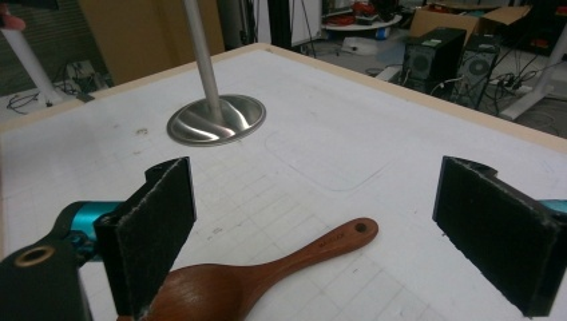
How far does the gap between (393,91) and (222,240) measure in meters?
0.37

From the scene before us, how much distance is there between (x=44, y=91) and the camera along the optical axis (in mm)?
1859

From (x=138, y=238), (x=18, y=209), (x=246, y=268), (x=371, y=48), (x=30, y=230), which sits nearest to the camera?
(x=138, y=238)

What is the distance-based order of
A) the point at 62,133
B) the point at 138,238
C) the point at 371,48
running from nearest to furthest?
the point at 138,238, the point at 62,133, the point at 371,48

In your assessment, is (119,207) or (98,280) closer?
(119,207)

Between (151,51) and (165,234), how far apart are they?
6.453ft

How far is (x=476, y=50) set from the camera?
1.42 m

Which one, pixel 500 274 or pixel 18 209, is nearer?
pixel 500 274

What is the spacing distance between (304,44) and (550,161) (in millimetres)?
2447

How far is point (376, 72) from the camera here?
84.79 inches

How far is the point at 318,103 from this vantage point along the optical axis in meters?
0.45

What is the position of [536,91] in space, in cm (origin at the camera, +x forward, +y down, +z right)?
(153.6, -36.3, 134.9)

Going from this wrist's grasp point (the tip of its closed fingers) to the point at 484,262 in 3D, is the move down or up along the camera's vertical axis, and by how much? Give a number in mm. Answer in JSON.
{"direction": "down", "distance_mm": 20}

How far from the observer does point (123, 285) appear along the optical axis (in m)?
0.06

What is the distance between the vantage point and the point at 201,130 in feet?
1.33

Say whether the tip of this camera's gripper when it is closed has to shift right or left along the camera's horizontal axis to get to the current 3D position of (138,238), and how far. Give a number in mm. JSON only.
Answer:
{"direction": "left", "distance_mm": 42}

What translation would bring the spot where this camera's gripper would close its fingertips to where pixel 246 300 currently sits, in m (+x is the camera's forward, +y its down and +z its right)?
(0.092, 0.093, -0.035)

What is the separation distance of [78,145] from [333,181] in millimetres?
361

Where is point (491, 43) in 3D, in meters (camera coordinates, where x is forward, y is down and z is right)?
(1.468, -0.593, 1.059)

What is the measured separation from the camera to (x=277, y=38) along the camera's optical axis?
1478 mm

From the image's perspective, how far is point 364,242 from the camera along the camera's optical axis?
0.24m

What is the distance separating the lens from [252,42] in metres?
1.47

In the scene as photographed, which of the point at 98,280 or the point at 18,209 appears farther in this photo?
the point at 18,209

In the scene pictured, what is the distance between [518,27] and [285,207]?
266.1cm

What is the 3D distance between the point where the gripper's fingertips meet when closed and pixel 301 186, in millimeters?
199

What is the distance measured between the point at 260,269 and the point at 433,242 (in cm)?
14.8

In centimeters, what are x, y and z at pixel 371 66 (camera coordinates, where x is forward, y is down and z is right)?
(226.6, -73.2, 68.4)
